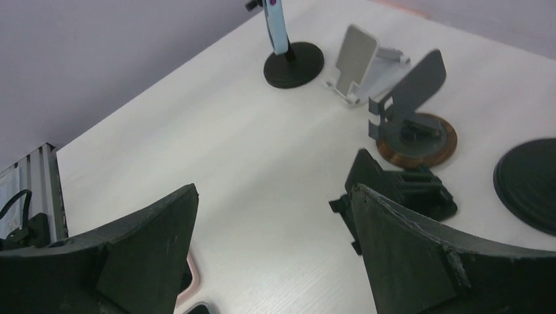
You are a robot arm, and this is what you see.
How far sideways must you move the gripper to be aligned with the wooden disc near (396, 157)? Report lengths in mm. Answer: Measured sideways from the fingers, the position of the wooden disc near (396, 157) is 148 mm to the right.
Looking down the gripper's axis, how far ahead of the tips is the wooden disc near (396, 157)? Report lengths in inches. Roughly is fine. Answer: The fingertips would draw even with the wooden disc near (396, 157) after a forward move of 5 in.
